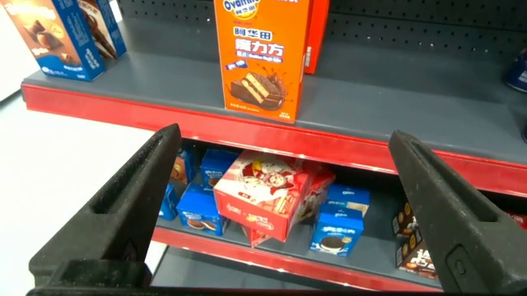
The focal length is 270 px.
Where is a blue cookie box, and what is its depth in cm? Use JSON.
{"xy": [339, 223], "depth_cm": 58.7}
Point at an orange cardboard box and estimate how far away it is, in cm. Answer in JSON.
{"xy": [260, 25], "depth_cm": 27.6}
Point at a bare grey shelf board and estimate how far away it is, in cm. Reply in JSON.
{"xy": [380, 90], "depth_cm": 43.1}
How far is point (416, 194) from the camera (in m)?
0.102
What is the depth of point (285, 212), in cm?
47.7
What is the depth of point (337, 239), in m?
0.617
